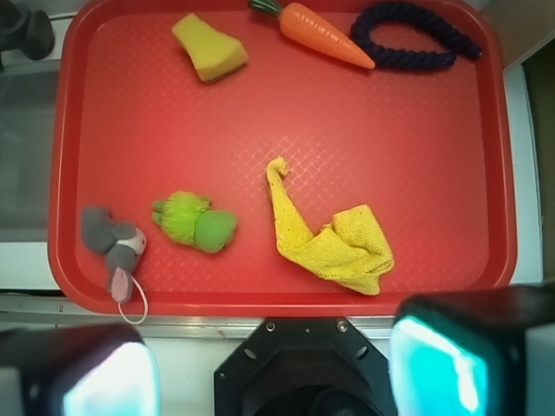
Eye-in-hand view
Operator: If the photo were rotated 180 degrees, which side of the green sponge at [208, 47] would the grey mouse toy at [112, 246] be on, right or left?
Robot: Right.
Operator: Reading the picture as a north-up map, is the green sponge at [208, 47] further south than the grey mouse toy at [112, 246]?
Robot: No.
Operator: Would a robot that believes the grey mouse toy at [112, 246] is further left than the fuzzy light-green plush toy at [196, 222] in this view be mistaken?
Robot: No.
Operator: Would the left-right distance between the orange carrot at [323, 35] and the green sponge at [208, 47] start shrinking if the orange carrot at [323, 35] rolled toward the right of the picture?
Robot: No.
